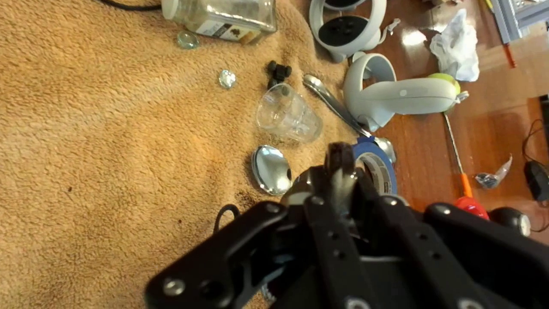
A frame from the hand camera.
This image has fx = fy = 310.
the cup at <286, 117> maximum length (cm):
7.2
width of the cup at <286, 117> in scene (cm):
4.8
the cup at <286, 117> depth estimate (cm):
32.9
